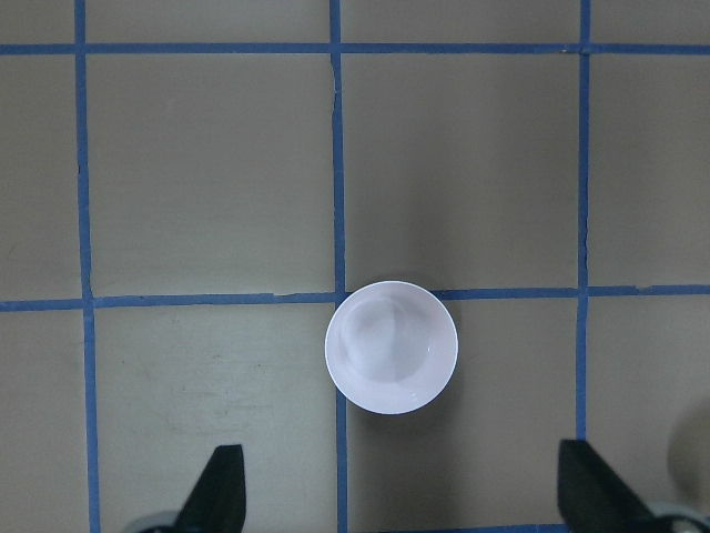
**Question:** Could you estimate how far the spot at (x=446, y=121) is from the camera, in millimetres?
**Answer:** About 497 millimetres from the camera.

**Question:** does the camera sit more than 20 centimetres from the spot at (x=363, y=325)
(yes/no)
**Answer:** Yes.

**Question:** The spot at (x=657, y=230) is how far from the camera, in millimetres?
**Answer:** Close to 510 millimetres.

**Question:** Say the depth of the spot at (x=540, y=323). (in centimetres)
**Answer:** Roughly 50.7 centimetres from the viewpoint.

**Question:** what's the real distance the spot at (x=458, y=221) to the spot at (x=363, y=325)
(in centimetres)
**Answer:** I get 13.7 centimetres.

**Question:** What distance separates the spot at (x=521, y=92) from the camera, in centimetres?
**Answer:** The camera is 49.9 centimetres from the spot at (x=521, y=92).

